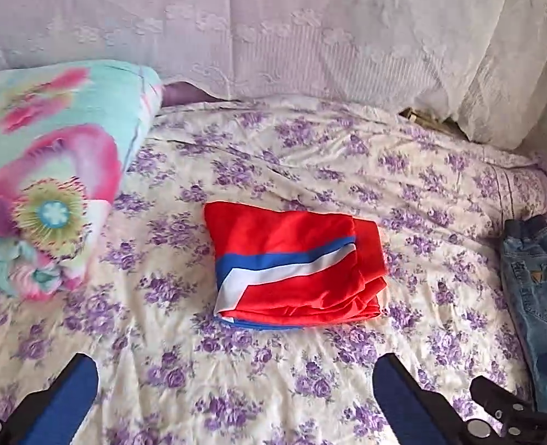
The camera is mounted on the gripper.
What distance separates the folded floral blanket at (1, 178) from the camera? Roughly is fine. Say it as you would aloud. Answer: twelve inches
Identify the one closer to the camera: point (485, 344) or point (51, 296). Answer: point (51, 296)
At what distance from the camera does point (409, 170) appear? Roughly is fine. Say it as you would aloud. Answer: twenty-three inches
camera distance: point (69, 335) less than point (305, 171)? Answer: yep
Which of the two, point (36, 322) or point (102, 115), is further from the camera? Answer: point (102, 115)
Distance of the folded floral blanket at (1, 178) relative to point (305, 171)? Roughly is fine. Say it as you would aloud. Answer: eighteen inches
